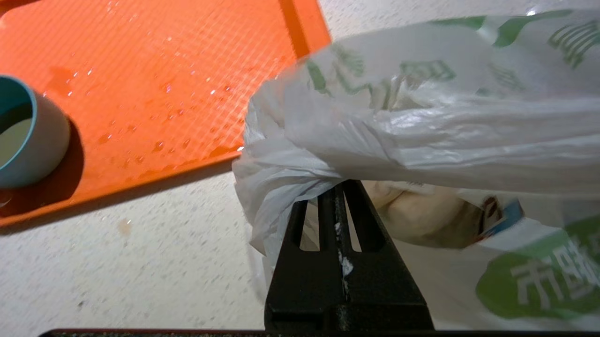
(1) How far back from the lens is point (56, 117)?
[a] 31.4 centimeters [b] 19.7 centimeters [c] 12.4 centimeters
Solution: a
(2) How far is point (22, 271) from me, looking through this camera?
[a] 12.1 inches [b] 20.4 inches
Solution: a
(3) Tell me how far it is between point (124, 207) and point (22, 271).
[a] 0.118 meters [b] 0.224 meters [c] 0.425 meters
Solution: a
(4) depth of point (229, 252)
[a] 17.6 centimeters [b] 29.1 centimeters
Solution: b
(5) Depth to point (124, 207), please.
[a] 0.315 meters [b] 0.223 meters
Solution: a
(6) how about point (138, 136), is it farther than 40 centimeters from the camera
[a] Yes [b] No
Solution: b
